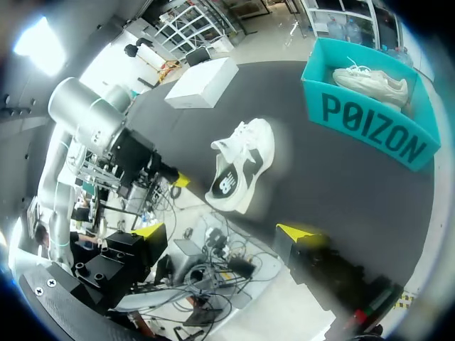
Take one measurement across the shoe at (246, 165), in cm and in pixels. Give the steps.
Physical span ≈ 14.5 cm
Edges: (216, 161), (268, 168)
Span in the image = √((268 - 216)² + (168 - 161)²) = 52 px
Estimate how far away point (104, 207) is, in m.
1.599
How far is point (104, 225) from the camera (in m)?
1.983
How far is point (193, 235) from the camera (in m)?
1.329
